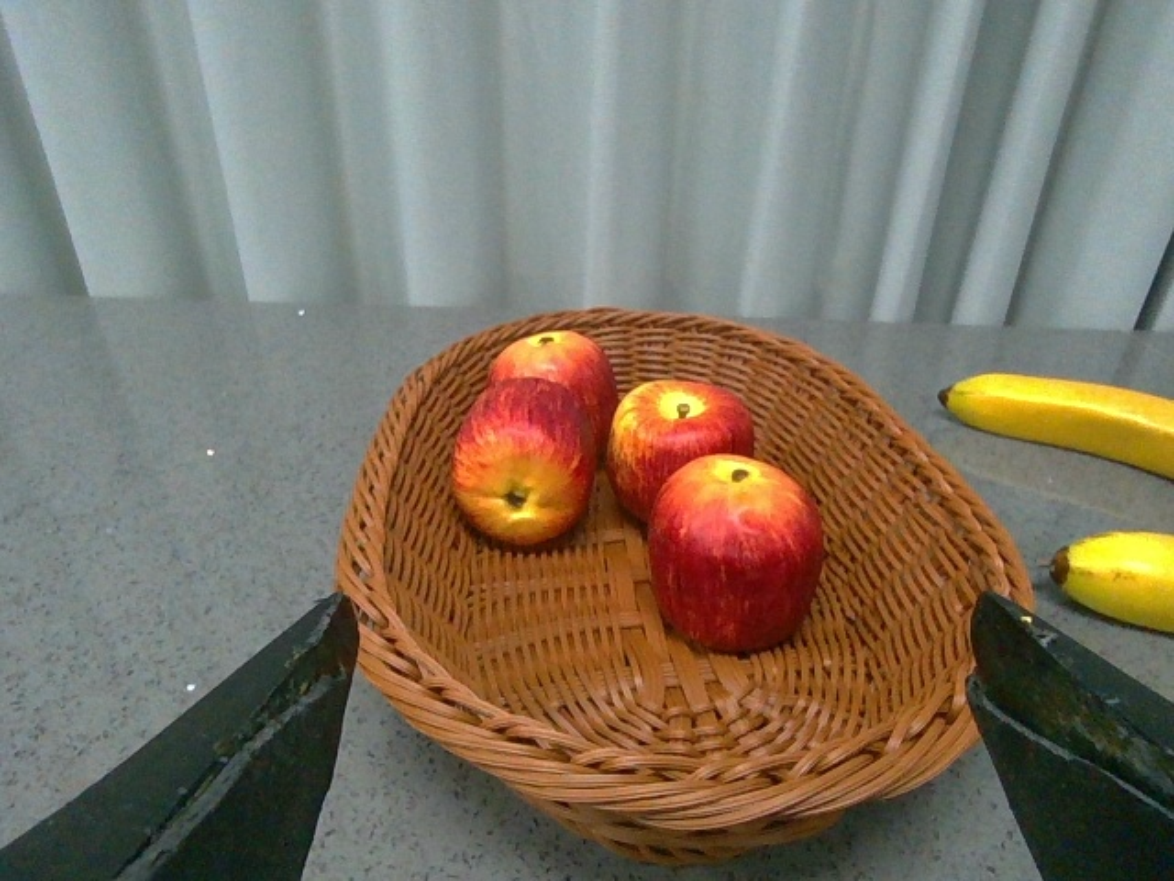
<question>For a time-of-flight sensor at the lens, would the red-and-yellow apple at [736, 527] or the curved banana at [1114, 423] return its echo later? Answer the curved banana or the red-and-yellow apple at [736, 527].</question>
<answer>the curved banana</answer>
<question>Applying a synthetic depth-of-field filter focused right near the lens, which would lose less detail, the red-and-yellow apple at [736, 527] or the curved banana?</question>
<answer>the red-and-yellow apple</answer>
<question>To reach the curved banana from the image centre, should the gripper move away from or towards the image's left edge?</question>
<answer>away from</answer>
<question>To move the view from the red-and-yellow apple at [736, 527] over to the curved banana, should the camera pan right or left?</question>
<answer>right</answer>
